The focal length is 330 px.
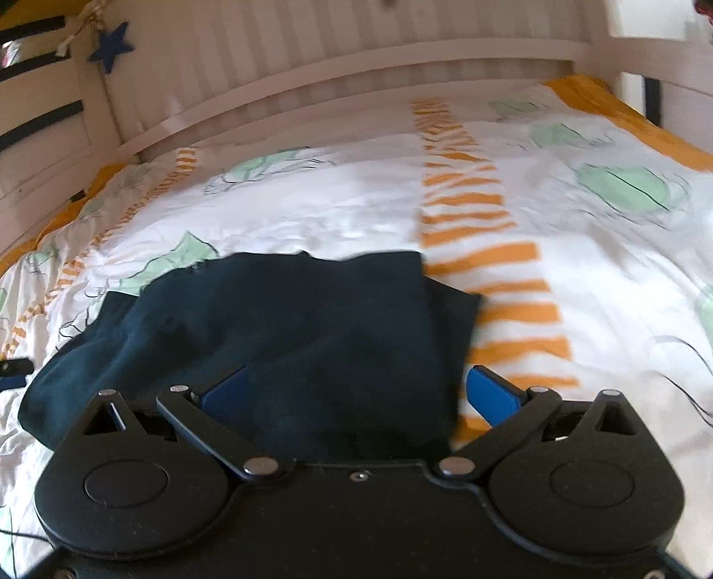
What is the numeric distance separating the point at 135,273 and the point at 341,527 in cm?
56.3

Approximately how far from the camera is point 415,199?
1.240 feet

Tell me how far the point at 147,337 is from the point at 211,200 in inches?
14.73

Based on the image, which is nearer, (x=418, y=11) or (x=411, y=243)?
(x=411, y=243)

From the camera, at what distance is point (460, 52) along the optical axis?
0.745 meters

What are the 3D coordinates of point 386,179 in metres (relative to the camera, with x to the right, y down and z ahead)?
(0.035, -0.159, 0.439)

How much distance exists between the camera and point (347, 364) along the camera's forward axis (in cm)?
19.1

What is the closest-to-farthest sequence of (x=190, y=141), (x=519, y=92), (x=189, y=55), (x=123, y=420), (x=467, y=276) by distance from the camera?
(x=123, y=420) → (x=467, y=276) → (x=519, y=92) → (x=189, y=55) → (x=190, y=141)

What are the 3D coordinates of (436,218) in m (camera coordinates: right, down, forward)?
(0.079, -0.080, 0.335)

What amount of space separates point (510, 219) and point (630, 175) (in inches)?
8.18

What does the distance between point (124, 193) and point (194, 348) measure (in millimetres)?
968

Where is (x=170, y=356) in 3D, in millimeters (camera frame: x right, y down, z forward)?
(-144, 46, 218)

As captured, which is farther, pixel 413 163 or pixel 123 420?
pixel 413 163

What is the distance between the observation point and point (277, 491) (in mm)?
50

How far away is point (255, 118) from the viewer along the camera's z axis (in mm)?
991

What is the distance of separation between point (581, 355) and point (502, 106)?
74.8 centimetres

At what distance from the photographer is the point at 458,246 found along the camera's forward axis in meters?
0.268

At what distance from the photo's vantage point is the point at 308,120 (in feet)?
2.922

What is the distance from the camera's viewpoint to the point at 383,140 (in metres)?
0.617

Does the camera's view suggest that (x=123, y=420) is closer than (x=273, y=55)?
Yes

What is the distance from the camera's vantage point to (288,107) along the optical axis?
0.959 metres

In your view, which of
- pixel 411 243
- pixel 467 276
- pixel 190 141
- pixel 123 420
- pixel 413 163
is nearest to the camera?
pixel 123 420

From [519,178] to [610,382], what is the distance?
11.32 inches
